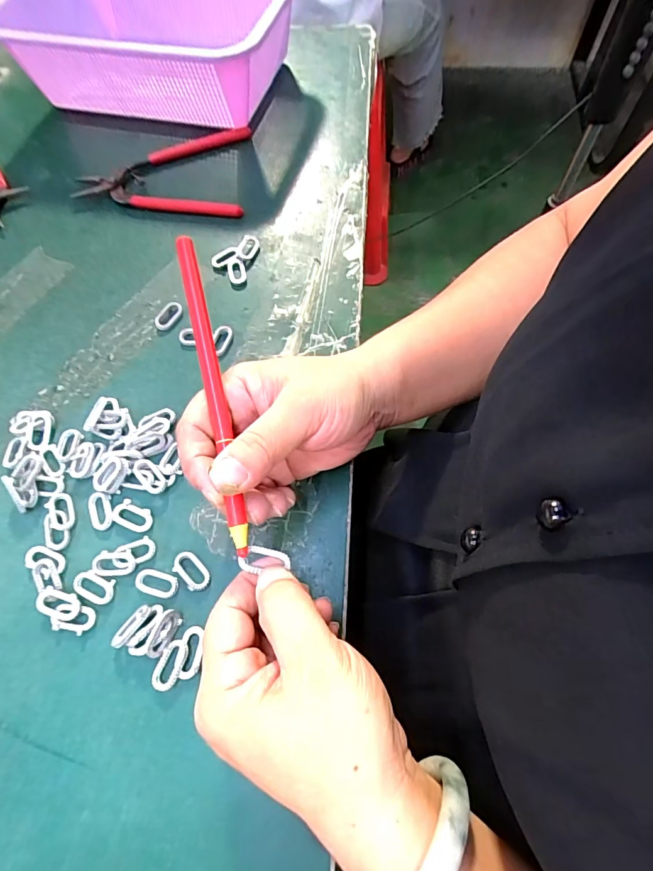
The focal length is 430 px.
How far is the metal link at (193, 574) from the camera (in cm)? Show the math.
Edge pixels: (177, 554), (207, 588)
Physical span across the view ~ 2.6 cm
Span in pixels = sqrt((207 - 177)**2 + (588 - 554)**2) = 45 px
Distance from the camera = focal length * physical span / span in pixels = 430 * 2.6 / 45 = 24.8 cm
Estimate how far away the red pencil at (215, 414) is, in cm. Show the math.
Edge pixels: (186, 237), (244, 558)
Physical span across the view ~ 15.8 cm
Span in pixels = sqrt((244 - 186)**2 + (558 - 237)**2) = 326 px
Distance from the camera = focal length * physical span / span in pixels = 430 * 15.8 / 326 = 20.8 cm
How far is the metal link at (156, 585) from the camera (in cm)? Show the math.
Edge pixels: (135, 577), (178, 590)
Physical span across the view ~ 2.5 cm
Span in pixels = sqrt((178 - 135)**2 + (590 - 577)**2) = 45 px
Distance from the camera = focal length * physical span / span in pixels = 430 * 2.5 / 45 = 23.9 cm
